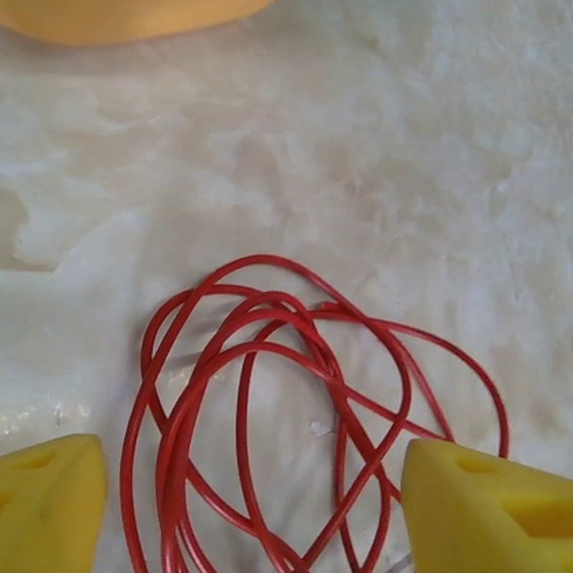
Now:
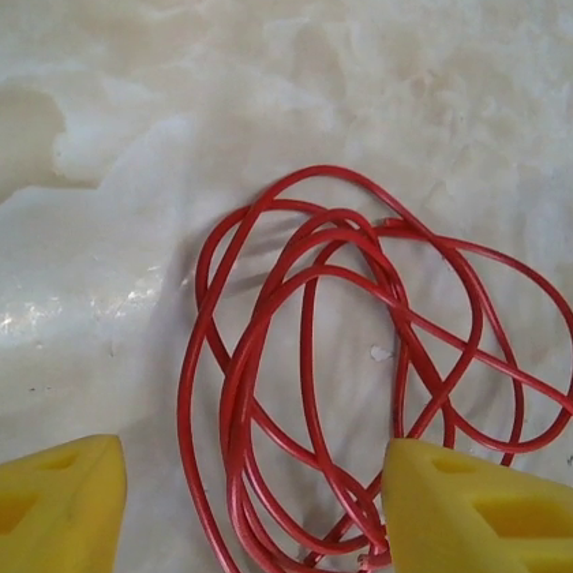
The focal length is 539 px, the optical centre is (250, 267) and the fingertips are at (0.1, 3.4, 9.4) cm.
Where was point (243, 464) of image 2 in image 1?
[178, 527]
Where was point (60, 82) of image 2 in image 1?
[26, 181]
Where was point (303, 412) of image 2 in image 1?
[239, 477]
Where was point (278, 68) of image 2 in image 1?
[222, 172]
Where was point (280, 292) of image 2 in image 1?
[217, 360]
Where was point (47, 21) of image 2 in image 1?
[18, 131]
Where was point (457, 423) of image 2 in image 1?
[393, 495]
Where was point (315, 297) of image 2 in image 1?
[252, 369]
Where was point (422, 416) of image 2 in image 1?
[356, 482]
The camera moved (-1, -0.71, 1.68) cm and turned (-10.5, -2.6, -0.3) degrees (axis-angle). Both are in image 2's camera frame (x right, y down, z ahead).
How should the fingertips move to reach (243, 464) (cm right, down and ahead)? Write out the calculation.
In image 1: (178, 527)
Lens distortion: small
Corrected for the turn = (178, 527) rotated by (10.5, 2.6, 0.3) degrees = (206, 413)
Shift in y = 413 − 464 = -51 px
Pixels from centre = 413 − 267 = 146 px
Depth = (focal length × move down − pixels from centre × move ahead) / shift = (539 × (-0.71) − 146 × 1.68) / (-51) = (-382.69 − 245.28) / (-51) = -627.97 / (-51) = 12.3 cm
Right of the camera = (x − centre x) × depth / focal length = (243 − 250) × 12.3 / 539 = -0.2 cm
Down from the camera = (y − centre y) × depth / focal length = (464 − 267) × 12.3 / 539 = 4.5 cm
From the fingertips = (right, down, depth) − fingertips = (-0.2, 4.5, 12.3) − (0.1, 3.4, 9.4) = (-0.3, 1.1, 2.9) cm
Between the fingers? no
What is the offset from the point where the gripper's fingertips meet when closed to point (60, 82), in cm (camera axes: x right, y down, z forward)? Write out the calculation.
In image 1: (26, 181)
Lens distortion: small
Corrected for the turn = (26, 181) rotated by (10.5, 2.6, 0.3) degrees = (45, 77)
Shift in x = 45 − 60 = -15 px
Pixels from centre = 45 − 250 = -205 px
Depth = (focal length × move right − pixels from centre × move ahead) / shift = (539 × (-1) − (-205) × 1.68) / (-15) = (-539 − (-344.4)) / (-15) = -194.6 / (-15) = 13.0 cm
Right of the camera = (x − centre x) × depth / focal length = (60 − 250) × 13.0 / 539 = -4.6 cm
Down from the camera = (y − centre y) × depth / focal length = (82 − 267) × 13.0 / 539 = -4.5 cm
From the fingertips = (right, down, depth) − fingertips = (-4.6, -4.5, 13.0) − (0.1, 3.4, 9.4) = (-4.7, -7.9, 3.6) cm
Between the fingers? no
